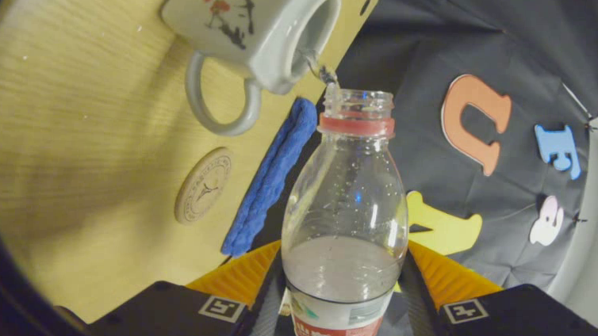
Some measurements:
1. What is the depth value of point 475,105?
The range from the camera to point 475,105 is 70.9 cm.
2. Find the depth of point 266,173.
The camera sees point 266,173 at a depth of 46.0 cm.
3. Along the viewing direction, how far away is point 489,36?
Point 489,36 appears at a camera distance of 71.7 cm.
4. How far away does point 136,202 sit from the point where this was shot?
From where the picture was taken, point 136,202 is about 15.9 cm away.
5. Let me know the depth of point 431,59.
Point 431,59 appears at a camera distance of 70.6 cm.
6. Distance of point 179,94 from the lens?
Judging by eye, point 179,94 is 14.7 cm from the camera.
